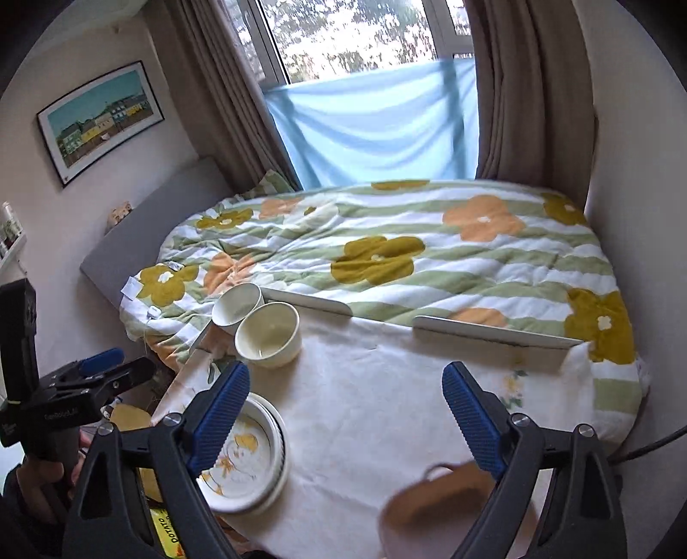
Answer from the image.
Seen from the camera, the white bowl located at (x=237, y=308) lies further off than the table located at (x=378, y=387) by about 0.160 meters.
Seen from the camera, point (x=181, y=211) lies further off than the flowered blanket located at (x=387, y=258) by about 0.421 meters.
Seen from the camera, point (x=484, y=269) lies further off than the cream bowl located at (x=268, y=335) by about 0.234 meters.
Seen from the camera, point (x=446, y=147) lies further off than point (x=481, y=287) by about 0.531 meters.
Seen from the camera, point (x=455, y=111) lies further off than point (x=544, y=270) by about 0.400 meters.
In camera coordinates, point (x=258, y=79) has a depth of 1.134 meters.
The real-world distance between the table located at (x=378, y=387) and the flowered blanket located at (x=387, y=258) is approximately 0.540 meters.
